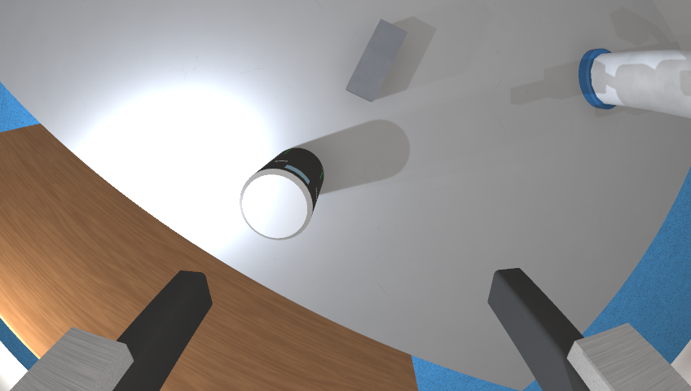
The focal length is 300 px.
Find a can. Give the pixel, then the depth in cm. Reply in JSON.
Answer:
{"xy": [283, 195], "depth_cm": 25.1}

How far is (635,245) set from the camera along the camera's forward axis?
1.310 feet

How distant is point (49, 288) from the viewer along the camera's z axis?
1.365ft

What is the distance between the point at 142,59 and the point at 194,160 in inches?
6.54

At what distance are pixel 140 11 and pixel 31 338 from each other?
24.18 inches

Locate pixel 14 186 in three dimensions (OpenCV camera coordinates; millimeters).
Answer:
(-951, -25, 498)

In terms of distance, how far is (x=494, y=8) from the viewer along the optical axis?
30.0cm

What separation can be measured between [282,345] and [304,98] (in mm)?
670

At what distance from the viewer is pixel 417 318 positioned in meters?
0.438

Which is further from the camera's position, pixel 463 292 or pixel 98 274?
pixel 98 274

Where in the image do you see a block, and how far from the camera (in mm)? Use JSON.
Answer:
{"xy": [376, 60], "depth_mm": 283}

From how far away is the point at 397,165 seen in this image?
1.200 feet

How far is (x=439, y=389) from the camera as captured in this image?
4.697ft

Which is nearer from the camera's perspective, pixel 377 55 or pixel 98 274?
pixel 377 55

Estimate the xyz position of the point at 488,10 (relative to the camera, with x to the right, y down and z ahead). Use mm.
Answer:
(178, -231, 301)

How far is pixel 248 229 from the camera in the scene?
0.396 metres

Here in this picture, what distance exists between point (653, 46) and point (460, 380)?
1717 mm

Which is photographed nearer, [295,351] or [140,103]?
[140,103]

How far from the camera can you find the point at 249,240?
1.316 ft
